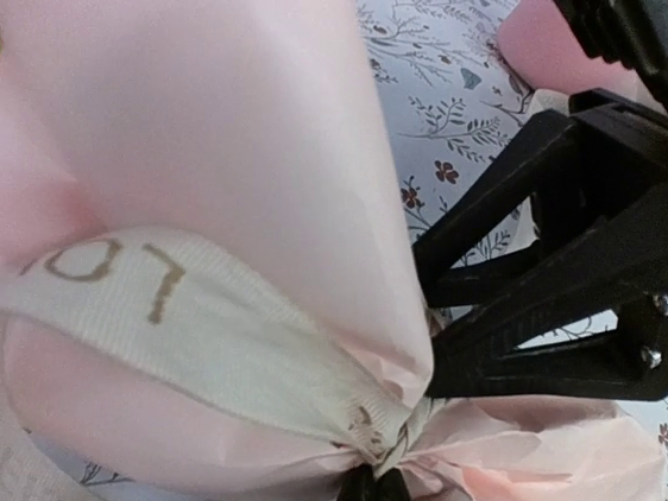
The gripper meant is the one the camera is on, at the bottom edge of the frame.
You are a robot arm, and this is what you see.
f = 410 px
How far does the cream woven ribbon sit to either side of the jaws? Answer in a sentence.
The arm's lateral step to align the jaws with the cream woven ribbon is 3.2cm left.
